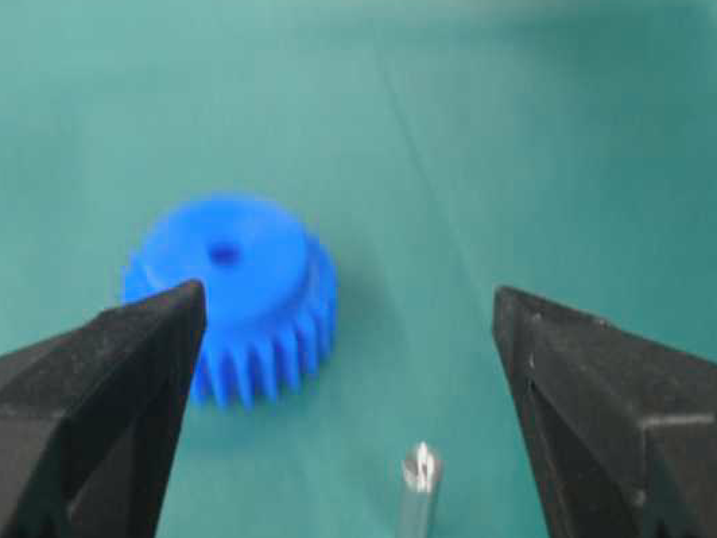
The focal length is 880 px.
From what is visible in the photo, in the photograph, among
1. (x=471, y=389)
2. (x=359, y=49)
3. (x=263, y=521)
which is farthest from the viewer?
(x=359, y=49)

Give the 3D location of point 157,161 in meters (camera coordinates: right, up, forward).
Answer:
(-0.096, 0.051, 0.416)

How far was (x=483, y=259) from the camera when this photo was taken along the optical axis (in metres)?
0.375

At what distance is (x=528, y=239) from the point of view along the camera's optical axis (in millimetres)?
383

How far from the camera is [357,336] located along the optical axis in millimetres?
345

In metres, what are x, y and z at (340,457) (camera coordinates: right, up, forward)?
(-0.006, -0.067, 0.309)

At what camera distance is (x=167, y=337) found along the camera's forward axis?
0.432 feet

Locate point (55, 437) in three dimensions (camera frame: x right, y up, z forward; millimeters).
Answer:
(-32, -18, 93)

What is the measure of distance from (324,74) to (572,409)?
367 mm

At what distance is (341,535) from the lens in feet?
0.951

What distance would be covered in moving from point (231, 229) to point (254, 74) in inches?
6.46

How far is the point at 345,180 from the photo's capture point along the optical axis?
0.409 metres

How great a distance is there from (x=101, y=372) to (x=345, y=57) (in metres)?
0.388

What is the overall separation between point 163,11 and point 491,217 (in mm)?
240

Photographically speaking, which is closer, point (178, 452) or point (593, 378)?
point (593, 378)

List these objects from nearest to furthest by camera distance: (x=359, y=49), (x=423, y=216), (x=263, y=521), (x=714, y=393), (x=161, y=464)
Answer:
(x=714, y=393)
(x=161, y=464)
(x=263, y=521)
(x=423, y=216)
(x=359, y=49)

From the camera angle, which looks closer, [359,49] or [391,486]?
[391,486]

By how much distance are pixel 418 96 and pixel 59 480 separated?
14.95 inches

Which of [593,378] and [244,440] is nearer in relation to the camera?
[593,378]

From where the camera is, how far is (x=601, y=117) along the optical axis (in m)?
0.441

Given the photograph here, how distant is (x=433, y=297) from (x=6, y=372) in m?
0.262

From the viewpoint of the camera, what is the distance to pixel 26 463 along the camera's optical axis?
3.44 inches

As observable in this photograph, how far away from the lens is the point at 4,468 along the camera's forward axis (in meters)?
0.085
